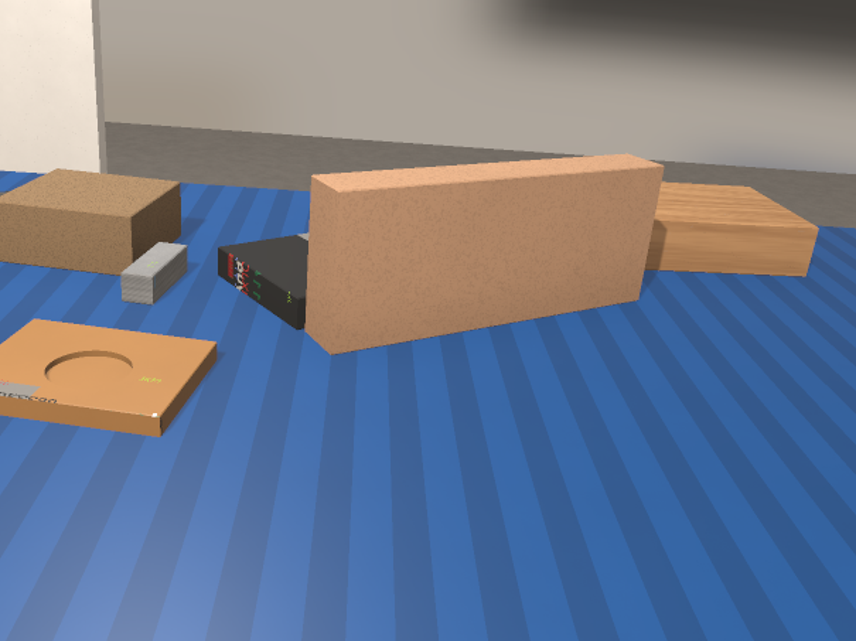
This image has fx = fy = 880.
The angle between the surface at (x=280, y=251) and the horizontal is 0 deg.
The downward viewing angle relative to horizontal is 23 deg.
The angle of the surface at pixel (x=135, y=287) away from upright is 0 deg.
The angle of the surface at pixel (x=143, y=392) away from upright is 90 deg.
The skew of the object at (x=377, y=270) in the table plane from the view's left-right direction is 32 deg.
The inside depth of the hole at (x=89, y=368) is 0.3 centimetres.
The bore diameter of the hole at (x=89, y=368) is 4.3 centimetres.
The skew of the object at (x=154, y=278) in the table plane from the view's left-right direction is 84 deg.
